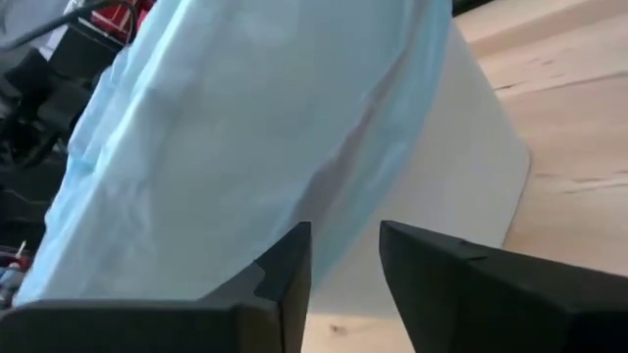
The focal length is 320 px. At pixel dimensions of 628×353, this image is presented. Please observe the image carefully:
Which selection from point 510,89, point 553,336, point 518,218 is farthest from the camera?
point 510,89

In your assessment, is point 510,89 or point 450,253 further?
point 510,89

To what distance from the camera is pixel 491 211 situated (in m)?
0.239

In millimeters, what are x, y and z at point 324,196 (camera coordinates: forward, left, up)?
(119, -3, -7)

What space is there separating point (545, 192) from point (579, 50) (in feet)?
0.446

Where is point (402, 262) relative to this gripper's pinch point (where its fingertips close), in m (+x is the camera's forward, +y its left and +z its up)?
(-0.029, -0.011, -0.003)

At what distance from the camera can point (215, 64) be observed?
0.095 m

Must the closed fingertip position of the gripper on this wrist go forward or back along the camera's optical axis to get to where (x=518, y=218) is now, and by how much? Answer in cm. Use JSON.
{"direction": "forward", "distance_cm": 16.0}

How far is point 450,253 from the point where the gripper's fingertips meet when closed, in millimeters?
46

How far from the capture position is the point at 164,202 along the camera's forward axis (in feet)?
0.319

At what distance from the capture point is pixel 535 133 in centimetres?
28.4

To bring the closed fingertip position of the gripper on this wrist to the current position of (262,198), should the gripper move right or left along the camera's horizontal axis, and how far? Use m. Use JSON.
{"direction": "left", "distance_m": 0.029}

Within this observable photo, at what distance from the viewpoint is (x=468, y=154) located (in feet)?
0.664

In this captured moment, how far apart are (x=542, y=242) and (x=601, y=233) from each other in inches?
1.46

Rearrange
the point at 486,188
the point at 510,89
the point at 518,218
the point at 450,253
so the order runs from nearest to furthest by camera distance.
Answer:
the point at 450,253, the point at 486,188, the point at 518,218, the point at 510,89

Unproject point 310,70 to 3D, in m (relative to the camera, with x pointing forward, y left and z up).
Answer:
(0.109, 0.002, 0.037)

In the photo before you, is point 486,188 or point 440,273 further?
point 486,188

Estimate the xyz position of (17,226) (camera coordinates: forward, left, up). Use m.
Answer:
(0.513, 0.486, -0.078)

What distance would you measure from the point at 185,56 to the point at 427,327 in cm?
9.4

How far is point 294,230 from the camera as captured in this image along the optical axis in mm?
97

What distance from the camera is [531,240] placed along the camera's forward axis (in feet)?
0.839

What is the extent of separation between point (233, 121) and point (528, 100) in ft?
1.008

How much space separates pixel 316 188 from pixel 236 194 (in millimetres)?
28

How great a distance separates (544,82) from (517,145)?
91mm

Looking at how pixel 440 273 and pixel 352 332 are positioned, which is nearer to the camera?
pixel 440 273

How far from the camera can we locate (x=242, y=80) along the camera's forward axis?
10.1 centimetres

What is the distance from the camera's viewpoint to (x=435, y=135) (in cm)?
17.3
